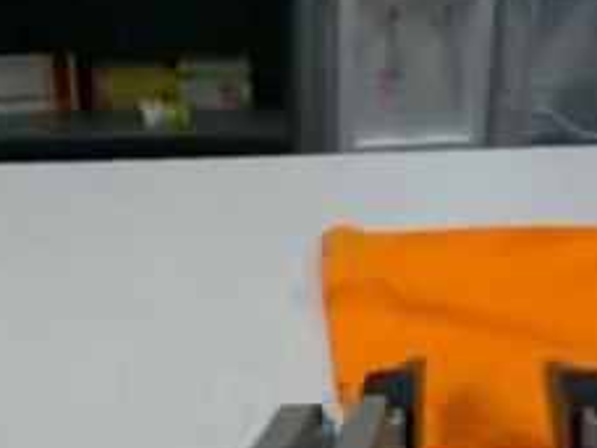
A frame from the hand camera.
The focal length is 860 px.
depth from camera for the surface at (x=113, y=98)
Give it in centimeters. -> 182.2 cm or so.
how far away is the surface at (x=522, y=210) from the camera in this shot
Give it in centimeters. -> 52.4 cm from the camera.
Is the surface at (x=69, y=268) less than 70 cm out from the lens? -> Yes.
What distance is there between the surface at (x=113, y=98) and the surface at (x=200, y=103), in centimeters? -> About 17.1 cm.
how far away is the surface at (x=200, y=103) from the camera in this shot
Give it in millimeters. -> 1816 mm, roughly.
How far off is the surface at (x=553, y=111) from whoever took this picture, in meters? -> Estimated at 2.049 m.
